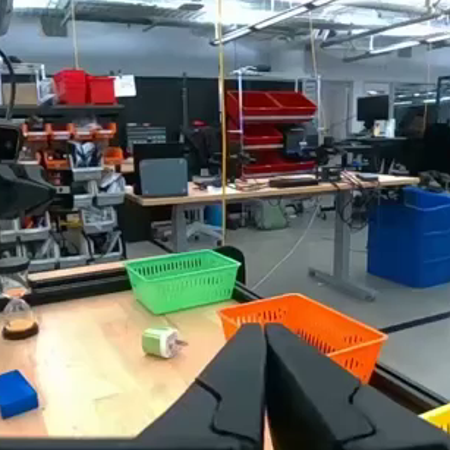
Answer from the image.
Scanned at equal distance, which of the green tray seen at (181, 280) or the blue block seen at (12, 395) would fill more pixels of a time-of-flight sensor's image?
the green tray
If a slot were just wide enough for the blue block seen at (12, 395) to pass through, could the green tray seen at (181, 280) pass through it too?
no
